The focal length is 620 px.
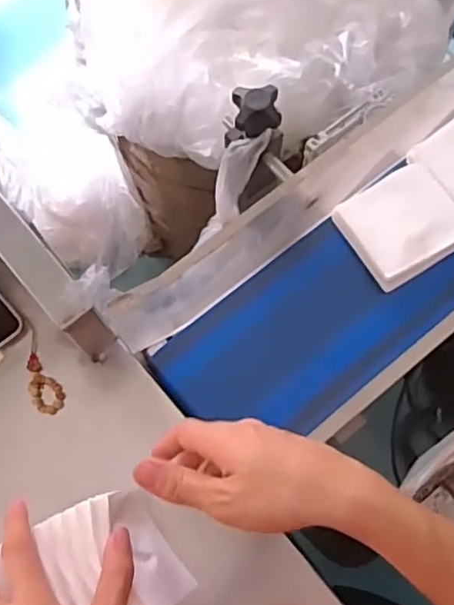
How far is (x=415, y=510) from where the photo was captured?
13.50 inches

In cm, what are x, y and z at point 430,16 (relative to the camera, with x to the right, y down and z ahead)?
(27.3, -38.3, 85.1)

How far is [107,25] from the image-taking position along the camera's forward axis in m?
1.093

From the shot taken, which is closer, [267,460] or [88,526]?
[267,460]

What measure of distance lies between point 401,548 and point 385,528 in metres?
0.015

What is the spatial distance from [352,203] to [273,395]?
0.197m

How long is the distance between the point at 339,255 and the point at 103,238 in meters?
0.881

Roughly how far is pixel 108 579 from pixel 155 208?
1003 mm

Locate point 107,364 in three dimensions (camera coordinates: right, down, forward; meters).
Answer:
(-0.110, 0.058, 0.564)

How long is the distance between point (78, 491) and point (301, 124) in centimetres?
55.3

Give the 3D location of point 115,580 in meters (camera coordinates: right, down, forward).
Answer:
(-0.075, 0.186, 0.403)

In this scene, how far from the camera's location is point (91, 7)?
1.079 metres

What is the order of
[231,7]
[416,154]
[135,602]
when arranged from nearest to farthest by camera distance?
[135,602] → [416,154] → [231,7]

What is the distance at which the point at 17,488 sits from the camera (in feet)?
1.741

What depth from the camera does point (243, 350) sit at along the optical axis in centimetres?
55.1

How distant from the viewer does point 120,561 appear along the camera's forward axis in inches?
16.26

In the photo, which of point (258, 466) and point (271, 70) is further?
point (271, 70)

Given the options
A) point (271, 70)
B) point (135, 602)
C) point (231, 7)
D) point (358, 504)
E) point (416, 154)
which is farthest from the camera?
point (231, 7)

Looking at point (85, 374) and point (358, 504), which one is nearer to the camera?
point (358, 504)

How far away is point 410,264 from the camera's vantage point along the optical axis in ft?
1.846

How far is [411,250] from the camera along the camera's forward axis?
56.4cm

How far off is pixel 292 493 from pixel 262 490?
0.060 feet

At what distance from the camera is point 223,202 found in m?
0.644
